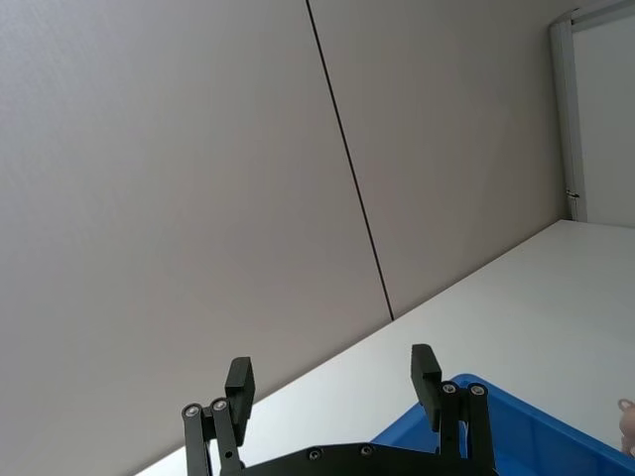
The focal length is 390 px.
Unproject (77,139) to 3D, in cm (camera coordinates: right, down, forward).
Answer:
(-24.0, -9.3, 38.6)

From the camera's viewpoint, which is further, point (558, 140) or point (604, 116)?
point (558, 140)

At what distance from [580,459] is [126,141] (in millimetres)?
483

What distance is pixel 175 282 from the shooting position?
448mm

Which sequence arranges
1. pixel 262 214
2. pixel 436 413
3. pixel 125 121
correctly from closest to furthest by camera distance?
1. pixel 436 413
2. pixel 125 121
3. pixel 262 214

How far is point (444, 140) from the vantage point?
60.7cm

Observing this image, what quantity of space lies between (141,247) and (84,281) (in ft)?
0.21

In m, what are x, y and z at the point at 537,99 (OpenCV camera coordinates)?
(0.389, -0.237, 0.692)

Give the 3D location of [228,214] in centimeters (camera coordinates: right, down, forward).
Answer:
(-10.8, -2.1, 46.7)

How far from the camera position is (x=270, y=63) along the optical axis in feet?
1.53

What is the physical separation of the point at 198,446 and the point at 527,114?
0.74 m

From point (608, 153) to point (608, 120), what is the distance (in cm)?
5.5

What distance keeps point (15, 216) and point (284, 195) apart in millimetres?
279

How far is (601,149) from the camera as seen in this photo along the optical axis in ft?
2.18

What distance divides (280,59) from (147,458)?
0.50 m

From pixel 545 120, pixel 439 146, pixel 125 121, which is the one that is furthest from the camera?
pixel 545 120

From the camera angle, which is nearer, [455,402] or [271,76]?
[455,402]

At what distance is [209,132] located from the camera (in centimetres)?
44.5

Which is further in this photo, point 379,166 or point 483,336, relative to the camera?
point 379,166

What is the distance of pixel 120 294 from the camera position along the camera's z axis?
0.42 metres

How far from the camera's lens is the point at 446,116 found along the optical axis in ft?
1.98

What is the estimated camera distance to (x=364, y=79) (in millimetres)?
528

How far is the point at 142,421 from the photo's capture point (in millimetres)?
449
